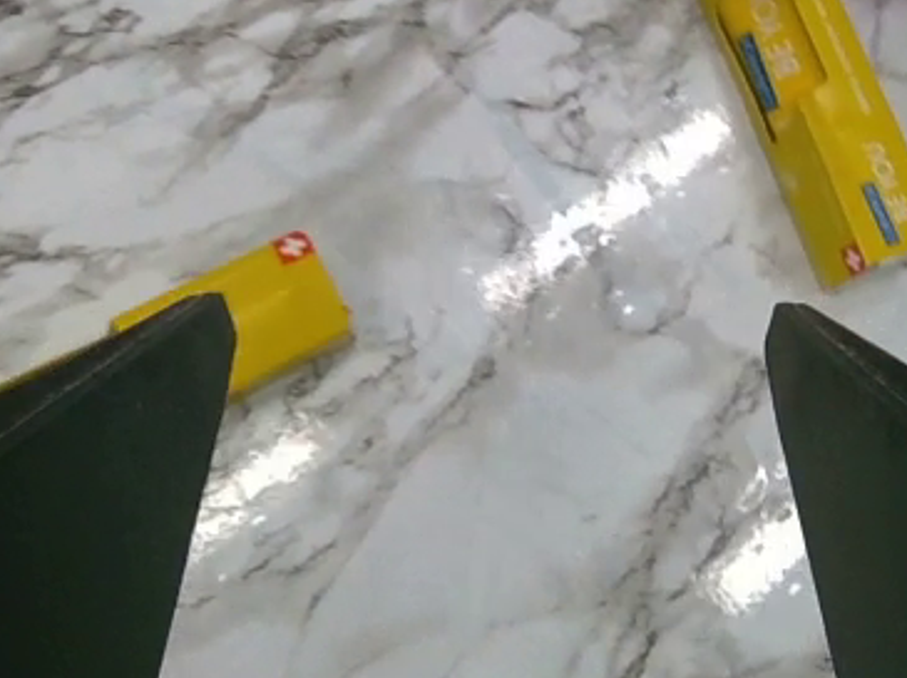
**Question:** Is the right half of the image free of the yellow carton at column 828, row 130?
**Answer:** No.

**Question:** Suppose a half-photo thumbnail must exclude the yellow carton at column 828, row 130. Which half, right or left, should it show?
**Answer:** Left.

